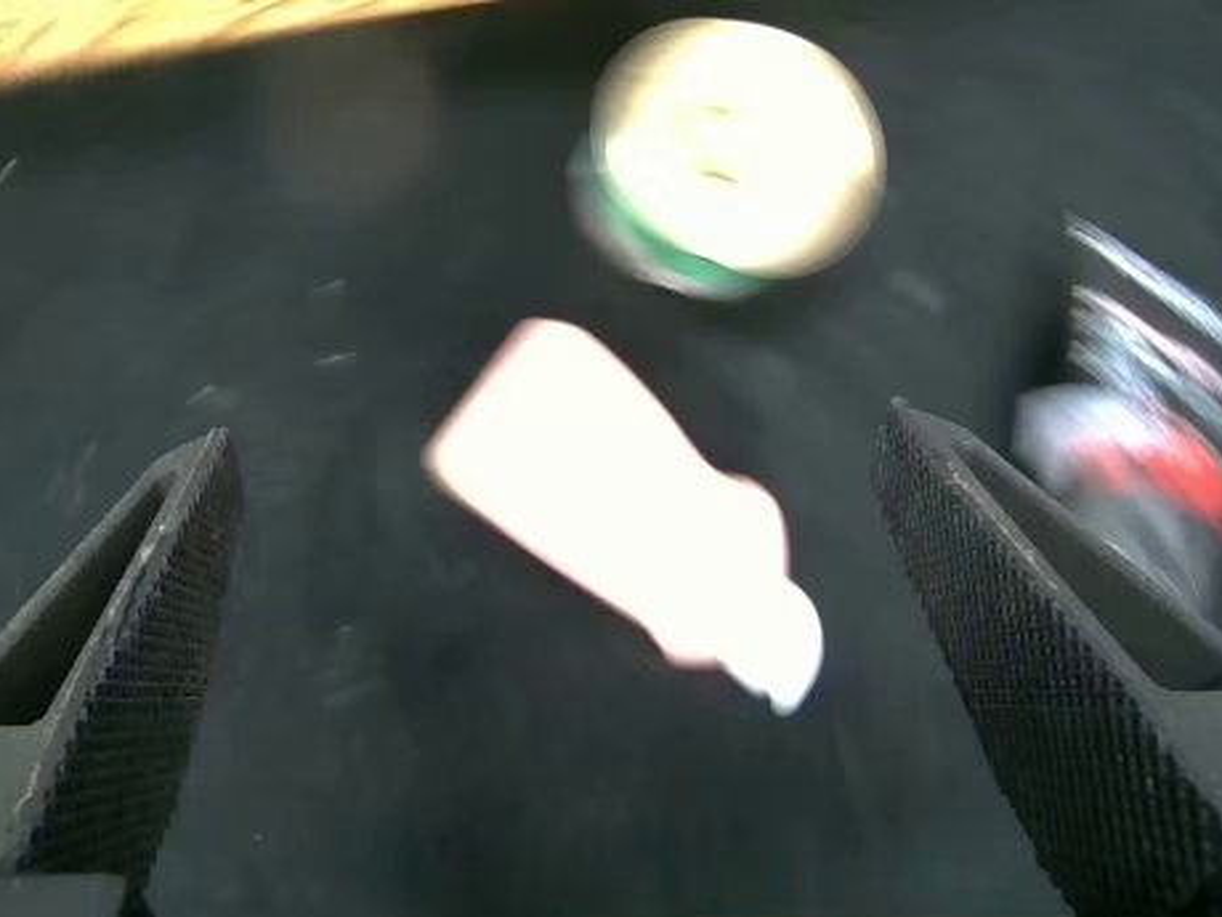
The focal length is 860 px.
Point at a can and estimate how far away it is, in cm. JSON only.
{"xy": [726, 168], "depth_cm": 21.9}
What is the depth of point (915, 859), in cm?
24.6
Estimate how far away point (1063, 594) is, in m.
0.080
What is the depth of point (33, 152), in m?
0.228
